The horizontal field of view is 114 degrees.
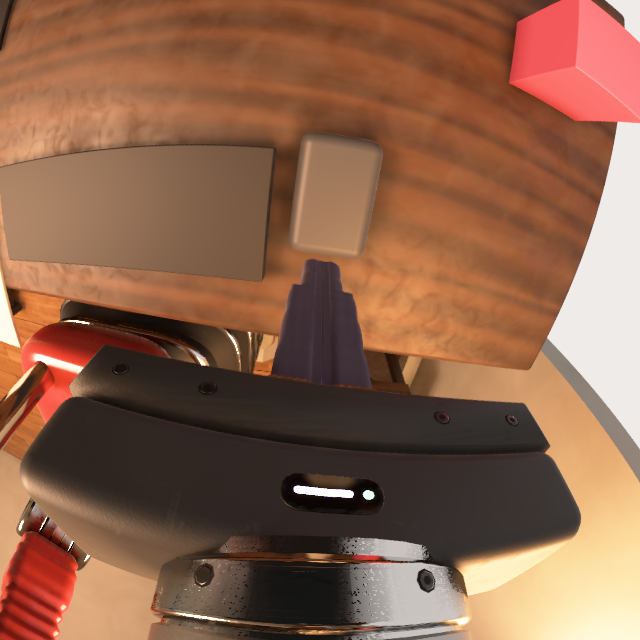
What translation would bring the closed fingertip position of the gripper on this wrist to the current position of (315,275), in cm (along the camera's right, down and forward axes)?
(-0.2, 0.3, -3.2)

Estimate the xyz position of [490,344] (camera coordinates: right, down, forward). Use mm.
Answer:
(266, 38, 452)

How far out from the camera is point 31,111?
0.263 m

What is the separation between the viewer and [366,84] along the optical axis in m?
0.287

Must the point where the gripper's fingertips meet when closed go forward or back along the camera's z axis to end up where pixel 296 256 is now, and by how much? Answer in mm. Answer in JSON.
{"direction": "forward", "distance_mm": 183}

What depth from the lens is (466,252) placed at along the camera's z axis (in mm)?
382

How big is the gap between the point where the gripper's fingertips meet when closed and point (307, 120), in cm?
22.1

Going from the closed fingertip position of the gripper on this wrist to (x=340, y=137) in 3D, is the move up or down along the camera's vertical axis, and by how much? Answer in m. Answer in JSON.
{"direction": "up", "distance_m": 0.164}

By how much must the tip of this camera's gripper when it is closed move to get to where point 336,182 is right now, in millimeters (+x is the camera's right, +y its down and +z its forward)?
(18, -118, 111)

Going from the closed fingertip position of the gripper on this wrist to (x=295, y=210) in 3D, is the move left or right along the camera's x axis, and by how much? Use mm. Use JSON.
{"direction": "left", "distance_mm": 26}

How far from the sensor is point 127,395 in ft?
0.206

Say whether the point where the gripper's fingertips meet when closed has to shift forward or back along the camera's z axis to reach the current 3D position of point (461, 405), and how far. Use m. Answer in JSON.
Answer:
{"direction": "back", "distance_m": 0.125}

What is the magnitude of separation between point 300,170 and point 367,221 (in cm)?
9.3

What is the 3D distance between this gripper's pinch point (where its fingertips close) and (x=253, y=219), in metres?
0.179

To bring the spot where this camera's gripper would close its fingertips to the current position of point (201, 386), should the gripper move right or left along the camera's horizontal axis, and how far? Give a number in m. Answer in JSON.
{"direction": "left", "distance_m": 0.027}

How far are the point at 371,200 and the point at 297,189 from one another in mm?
81

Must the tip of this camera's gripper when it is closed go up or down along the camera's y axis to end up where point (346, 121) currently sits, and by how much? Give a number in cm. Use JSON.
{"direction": "up", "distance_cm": 19.4}

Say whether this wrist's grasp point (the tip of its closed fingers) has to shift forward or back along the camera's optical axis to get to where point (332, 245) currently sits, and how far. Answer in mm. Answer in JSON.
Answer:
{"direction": "forward", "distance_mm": 145}

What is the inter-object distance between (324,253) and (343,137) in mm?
133

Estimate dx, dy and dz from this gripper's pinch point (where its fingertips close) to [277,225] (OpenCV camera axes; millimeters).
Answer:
(-50, -86, 164)
